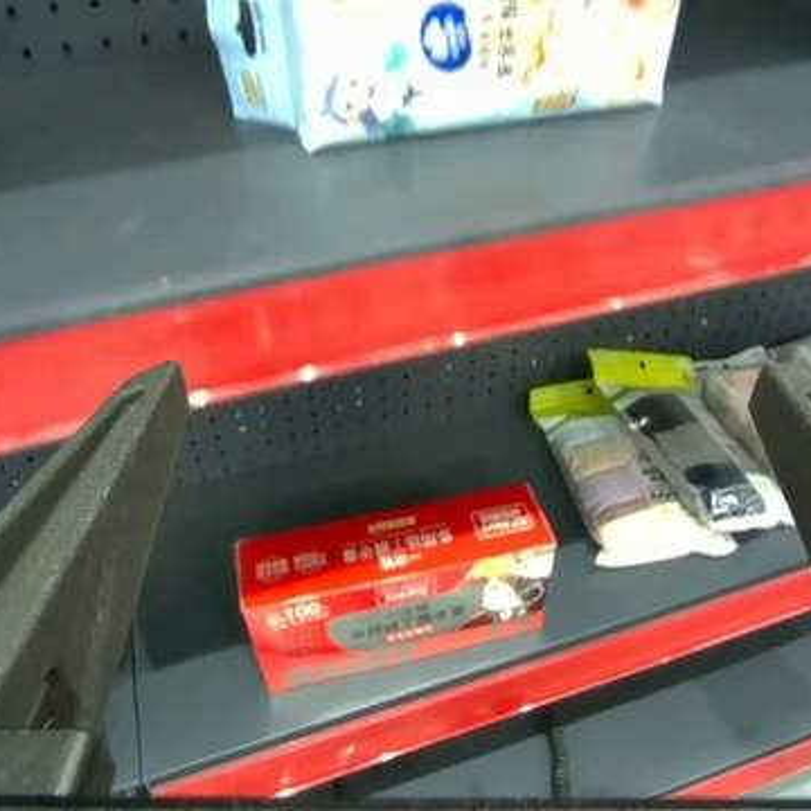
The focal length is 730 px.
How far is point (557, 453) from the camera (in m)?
0.738
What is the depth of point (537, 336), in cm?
75.8
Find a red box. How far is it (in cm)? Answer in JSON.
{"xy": [399, 580], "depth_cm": 52.4}
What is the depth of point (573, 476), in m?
0.711
